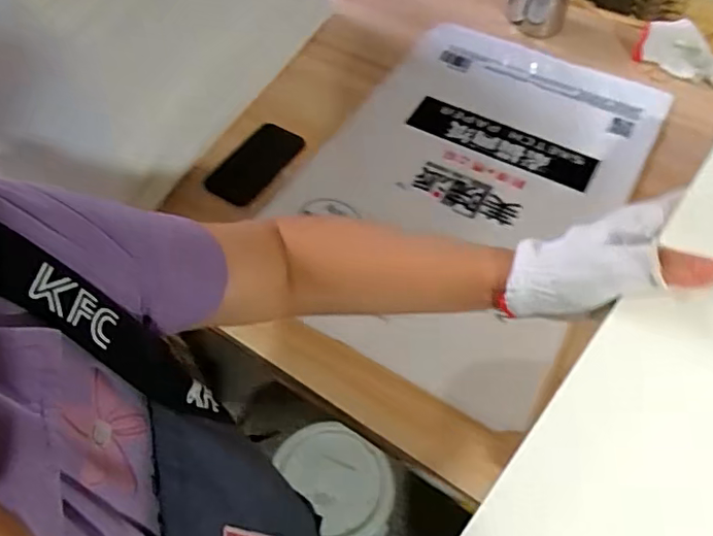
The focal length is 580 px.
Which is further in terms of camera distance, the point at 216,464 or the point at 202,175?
the point at 202,175

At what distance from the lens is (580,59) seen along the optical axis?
0.97 meters

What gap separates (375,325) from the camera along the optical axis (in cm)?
70.2

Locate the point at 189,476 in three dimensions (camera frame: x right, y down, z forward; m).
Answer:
(-0.088, 0.110, 0.307)

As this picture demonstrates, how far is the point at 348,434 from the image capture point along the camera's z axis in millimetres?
1197

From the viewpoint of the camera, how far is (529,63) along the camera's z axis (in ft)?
3.12

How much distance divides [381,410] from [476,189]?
0.34 metres

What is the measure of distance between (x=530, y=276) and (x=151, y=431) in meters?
0.24

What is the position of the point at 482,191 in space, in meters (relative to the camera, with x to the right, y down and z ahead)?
(0.175, -0.106, 0.810)

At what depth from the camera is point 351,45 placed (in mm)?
980

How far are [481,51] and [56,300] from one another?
0.87 m

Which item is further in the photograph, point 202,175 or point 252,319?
point 202,175

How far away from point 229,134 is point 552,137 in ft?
1.54

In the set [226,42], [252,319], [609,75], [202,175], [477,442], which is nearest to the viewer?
[252,319]

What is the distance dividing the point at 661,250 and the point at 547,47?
0.76 m

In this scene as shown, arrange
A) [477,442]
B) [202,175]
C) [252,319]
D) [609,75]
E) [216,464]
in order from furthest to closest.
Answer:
[609,75], [202,175], [477,442], [252,319], [216,464]

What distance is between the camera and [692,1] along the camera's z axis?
94.1 centimetres

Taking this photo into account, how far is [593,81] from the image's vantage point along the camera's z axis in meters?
0.93

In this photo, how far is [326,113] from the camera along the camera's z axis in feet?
2.94

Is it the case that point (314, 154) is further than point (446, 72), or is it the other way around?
point (446, 72)

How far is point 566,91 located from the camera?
0.92 metres

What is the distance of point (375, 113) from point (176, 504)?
0.70m

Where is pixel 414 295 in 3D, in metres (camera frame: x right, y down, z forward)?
(0.042, 0.020, 0.426)
